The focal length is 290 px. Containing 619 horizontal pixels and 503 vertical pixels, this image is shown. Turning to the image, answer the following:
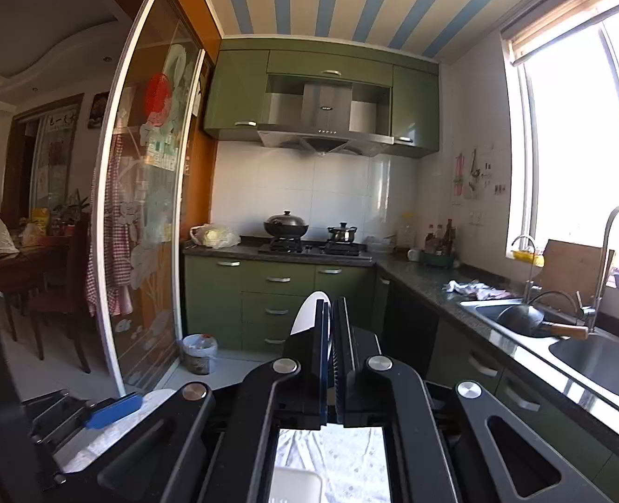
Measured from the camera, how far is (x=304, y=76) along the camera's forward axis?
70.80 inches

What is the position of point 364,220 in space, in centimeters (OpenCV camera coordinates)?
(45.8, -26.2, 236.2)

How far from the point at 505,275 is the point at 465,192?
2.184ft

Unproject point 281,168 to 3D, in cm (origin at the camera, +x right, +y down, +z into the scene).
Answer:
(-23.2, -67.6, 227.2)

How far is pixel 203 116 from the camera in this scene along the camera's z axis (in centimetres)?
192.6

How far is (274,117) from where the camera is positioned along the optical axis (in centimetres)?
219.8

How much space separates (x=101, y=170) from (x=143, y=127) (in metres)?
0.405

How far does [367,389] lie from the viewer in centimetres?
7.3

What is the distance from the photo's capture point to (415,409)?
0.190 ft

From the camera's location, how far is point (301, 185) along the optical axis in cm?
229.8

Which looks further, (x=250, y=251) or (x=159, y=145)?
(x=250, y=251)

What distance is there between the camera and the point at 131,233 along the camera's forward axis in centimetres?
116.3

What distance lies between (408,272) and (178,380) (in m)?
1.551

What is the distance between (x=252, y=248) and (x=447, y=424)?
1.932 meters

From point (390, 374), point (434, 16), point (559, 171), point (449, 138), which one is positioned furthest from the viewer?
point (449, 138)

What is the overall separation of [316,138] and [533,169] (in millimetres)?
1408

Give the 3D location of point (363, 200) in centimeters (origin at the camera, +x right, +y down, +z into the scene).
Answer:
(45.3, -42.5, 234.4)

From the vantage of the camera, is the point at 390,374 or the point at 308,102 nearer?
the point at 390,374

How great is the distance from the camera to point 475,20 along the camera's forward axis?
1108mm

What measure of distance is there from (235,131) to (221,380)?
5.596 ft

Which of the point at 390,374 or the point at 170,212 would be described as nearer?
the point at 390,374

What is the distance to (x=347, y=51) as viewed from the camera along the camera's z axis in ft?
5.764

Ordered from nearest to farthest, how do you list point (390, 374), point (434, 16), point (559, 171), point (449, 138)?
1. point (390, 374)
2. point (559, 171)
3. point (434, 16)
4. point (449, 138)
